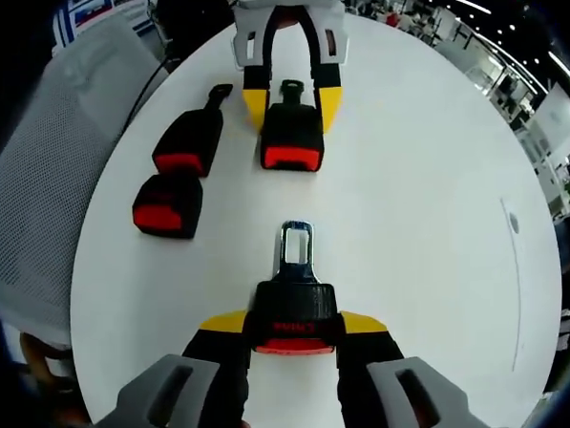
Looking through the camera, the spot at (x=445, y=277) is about 15 centimetres away.
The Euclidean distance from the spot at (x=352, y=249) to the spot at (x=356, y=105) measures 20 centimetres.
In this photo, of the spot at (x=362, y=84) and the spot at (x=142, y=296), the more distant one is the spot at (x=362, y=84).
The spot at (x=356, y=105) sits 24 centimetres from the camera.
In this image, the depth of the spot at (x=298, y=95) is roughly 22 centimetres.
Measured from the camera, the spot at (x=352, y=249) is 15 centimetres away.
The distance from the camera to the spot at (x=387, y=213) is 17 centimetres.
